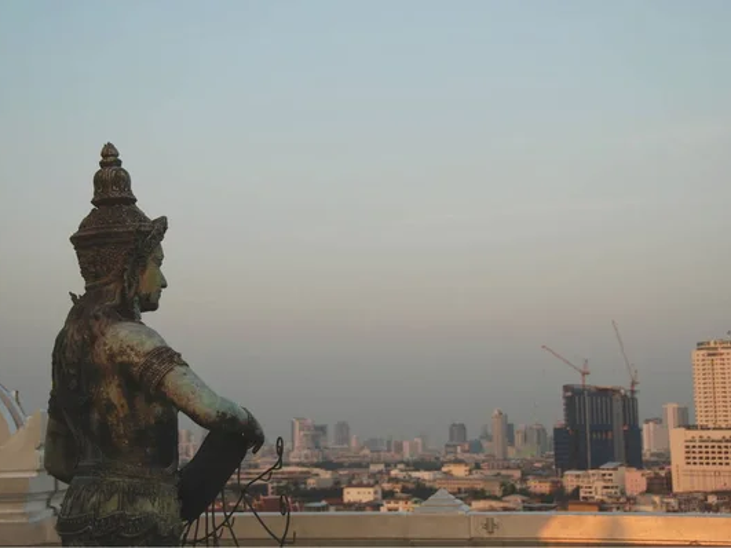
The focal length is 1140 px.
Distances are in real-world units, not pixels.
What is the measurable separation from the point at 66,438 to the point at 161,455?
61 centimetres

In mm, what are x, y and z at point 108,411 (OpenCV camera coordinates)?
(-1012, 539, 4502)

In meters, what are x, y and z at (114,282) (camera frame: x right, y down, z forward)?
(-1.03, 0.04, 4.69)

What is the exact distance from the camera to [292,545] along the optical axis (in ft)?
25.8

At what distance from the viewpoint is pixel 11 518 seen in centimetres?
935

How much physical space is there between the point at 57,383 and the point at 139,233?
71cm

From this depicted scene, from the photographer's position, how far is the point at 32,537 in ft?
30.3

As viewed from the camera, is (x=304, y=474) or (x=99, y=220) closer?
(x=99, y=220)

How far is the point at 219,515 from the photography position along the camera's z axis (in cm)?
933

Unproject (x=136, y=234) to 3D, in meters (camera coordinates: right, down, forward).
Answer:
(-0.93, -0.16, 4.67)

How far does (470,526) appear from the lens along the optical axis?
8774 mm

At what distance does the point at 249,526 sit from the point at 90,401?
4.73m

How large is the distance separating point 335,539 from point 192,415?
4828 millimetres

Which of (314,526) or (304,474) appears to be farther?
(304,474)

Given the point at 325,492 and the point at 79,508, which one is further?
the point at 325,492

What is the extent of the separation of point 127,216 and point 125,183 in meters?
0.19

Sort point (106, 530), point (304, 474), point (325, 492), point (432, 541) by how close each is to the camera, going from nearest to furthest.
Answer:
1. point (106, 530)
2. point (432, 541)
3. point (325, 492)
4. point (304, 474)

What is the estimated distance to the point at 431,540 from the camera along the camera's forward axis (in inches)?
347

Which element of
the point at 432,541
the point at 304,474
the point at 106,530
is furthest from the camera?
the point at 304,474

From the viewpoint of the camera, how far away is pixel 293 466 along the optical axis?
74.9m

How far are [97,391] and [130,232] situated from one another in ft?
2.17

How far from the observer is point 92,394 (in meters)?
4.55

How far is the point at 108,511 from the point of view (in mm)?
4470
